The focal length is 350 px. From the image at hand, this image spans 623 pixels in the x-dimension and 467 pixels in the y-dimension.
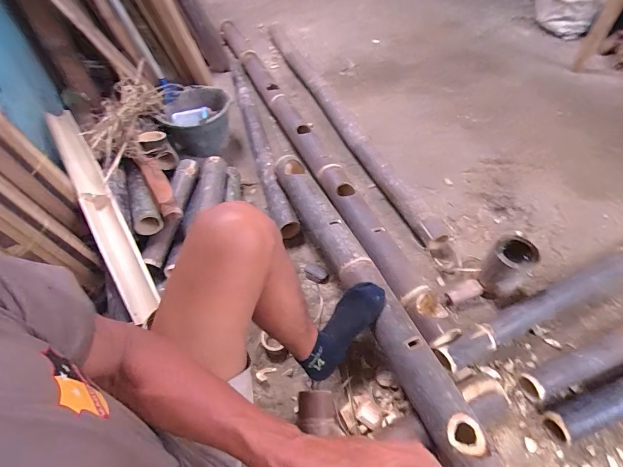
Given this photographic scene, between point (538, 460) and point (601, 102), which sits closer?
point (538, 460)

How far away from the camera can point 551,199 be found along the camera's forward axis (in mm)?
1041

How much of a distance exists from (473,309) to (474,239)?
0.778ft

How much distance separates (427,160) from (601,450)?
35.16 inches

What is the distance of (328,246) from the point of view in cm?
85.4

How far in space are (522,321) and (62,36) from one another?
1.67 meters

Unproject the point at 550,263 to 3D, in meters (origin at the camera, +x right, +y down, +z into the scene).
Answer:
(0.604, 0.077, 0.885)

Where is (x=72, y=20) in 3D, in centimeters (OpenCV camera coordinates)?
(-79.4, -70.8, 116.2)

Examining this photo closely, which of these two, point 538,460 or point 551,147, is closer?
point 538,460

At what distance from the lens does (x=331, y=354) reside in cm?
73.5

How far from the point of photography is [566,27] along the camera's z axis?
1616 mm

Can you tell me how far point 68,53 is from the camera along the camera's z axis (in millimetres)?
1289

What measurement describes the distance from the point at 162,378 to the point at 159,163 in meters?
0.90

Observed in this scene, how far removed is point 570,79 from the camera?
1.47 m

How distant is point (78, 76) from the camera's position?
1364mm

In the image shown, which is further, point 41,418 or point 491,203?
point 491,203

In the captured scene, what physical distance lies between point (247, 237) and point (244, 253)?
21mm

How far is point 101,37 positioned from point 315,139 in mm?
861

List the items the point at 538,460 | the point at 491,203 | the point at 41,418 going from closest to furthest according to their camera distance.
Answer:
1. the point at 41,418
2. the point at 538,460
3. the point at 491,203

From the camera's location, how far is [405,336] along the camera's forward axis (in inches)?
27.02

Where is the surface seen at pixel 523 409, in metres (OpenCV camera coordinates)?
(0.424, 0.351, 0.699)

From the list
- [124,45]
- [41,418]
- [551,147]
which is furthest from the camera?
[124,45]

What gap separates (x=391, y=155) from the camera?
4.158 feet
